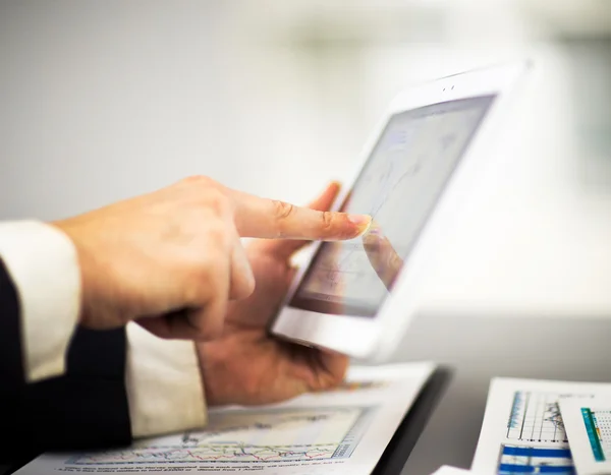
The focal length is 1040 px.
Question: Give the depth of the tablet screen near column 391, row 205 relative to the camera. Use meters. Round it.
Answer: 0.62 meters

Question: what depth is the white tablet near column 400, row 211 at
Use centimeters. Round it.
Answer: 60 centimeters

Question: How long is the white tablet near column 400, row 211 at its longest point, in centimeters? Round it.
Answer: 19 centimeters

